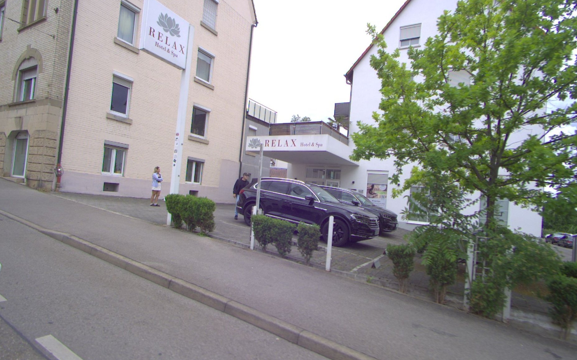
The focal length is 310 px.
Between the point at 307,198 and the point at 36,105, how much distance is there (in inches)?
449

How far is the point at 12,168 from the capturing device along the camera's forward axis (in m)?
13.7

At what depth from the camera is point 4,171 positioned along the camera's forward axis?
13.5 m

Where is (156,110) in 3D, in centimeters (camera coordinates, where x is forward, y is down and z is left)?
(1560, -336, 662)

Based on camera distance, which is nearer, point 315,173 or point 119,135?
point 119,135

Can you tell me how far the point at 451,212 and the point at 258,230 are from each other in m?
3.62

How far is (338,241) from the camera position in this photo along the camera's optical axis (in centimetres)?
863

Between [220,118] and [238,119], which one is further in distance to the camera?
[238,119]

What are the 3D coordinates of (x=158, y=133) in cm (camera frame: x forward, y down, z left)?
(1576, -226, 662)

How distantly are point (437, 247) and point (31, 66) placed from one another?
16.2m

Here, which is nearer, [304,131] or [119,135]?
[119,135]

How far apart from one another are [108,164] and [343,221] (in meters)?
11.4

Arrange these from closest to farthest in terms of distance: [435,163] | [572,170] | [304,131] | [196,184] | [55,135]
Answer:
[435,163]
[572,170]
[55,135]
[304,131]
[196,184]

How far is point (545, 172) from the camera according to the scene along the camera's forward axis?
4693 millimetres

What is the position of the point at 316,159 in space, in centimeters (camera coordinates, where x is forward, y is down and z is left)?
(1753, -114, -160)

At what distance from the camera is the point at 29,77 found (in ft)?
43.6

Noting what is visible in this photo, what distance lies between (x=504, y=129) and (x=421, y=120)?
8.88ft

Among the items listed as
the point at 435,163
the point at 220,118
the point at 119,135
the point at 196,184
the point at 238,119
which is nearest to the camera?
the point at 435,163

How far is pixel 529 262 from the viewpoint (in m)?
3.77

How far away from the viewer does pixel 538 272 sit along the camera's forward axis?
3.70 meters

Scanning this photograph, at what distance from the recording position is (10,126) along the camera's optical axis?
13.4 meters

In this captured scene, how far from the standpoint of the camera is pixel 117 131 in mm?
13992

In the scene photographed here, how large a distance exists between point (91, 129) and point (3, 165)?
429cm
